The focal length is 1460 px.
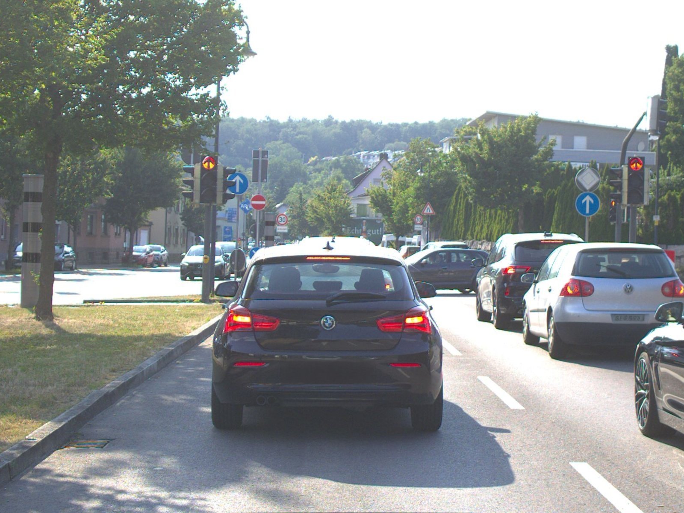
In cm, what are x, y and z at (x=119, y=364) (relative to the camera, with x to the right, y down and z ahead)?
(-234, 113, 1541)

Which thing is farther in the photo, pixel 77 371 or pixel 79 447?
pixel 77 371

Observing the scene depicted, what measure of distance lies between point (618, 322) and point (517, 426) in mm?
6219

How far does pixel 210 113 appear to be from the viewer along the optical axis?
22.3 metres

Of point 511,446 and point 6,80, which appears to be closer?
point 511,446

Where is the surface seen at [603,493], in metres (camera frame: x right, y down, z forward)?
(1.56, 1.41, 8.75)

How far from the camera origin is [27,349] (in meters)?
18.1

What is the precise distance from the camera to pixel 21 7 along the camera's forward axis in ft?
38.5

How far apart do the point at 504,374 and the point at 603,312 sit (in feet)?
6.68

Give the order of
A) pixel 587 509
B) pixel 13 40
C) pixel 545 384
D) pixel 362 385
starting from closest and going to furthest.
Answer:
pixel 587 509 → pixel 362 385 → pixel 13 40 → pixel 545 384

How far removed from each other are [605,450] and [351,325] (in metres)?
2.05

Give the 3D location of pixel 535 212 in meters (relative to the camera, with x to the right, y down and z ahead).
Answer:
(9.08, -2.04, 68.65)

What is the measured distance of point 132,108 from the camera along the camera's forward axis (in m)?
22.5

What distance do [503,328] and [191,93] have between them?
705cm

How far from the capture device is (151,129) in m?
22.3

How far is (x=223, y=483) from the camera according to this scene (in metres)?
8.99

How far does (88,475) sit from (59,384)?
4360 millimetres

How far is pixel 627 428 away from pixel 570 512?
12.7 feet

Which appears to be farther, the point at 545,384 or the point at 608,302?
the point at 608,302

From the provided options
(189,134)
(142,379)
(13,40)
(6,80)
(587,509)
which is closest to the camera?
(587,509)

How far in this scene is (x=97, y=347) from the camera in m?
18.1

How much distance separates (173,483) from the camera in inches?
351

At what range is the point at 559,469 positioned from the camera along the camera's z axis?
9751 mm
